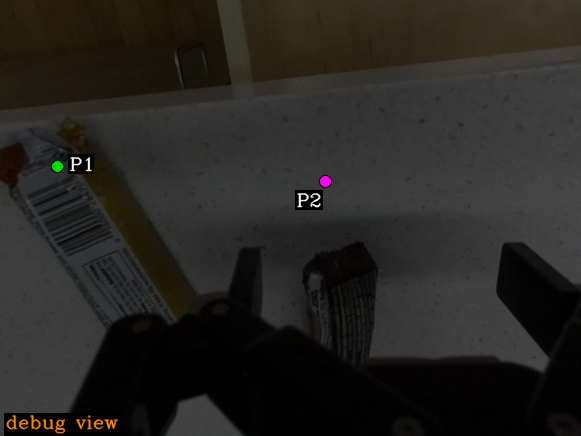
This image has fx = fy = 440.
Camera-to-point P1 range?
18.4 centimetres.
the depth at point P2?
20.3 centimetres.
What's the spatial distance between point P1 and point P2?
11.4 centimetres.
